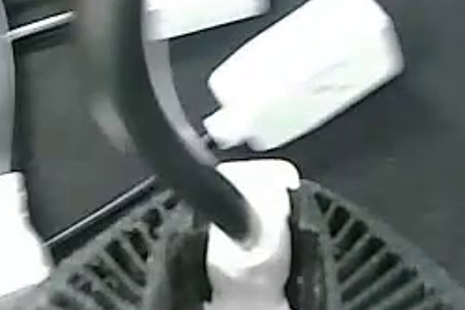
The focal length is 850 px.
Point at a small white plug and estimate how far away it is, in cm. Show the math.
Location: (247, 269)
Edge pixels: (206, 243), (290, 245)
Size in the image = √((290 - 206)² + (245 - 243)²) = 84 px
Physical size ≈ 1.2 cm
Distance from the camera = focal length × physical size / size in the image = 850 × 1.2 / 84 = 12.1 cm
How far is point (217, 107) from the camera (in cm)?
25.3
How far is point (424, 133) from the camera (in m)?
0.238
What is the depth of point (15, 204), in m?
0.240
